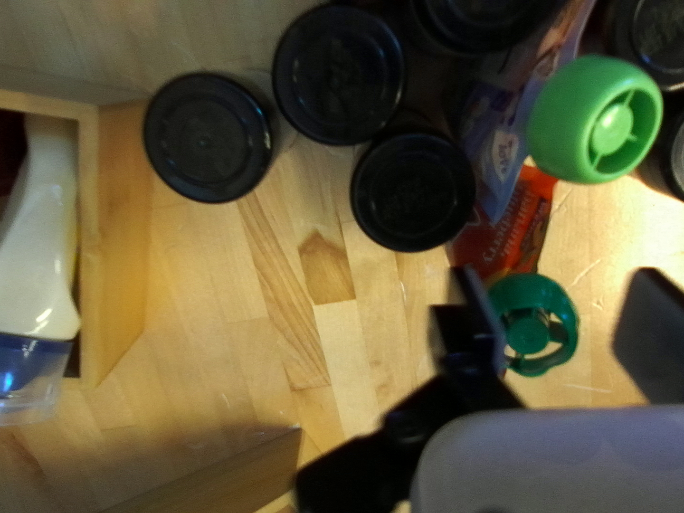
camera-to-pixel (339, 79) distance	16.1 cm
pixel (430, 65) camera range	24.6 cm
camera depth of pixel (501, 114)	16.3 cm
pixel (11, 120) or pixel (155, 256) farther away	pixel (155, 256)
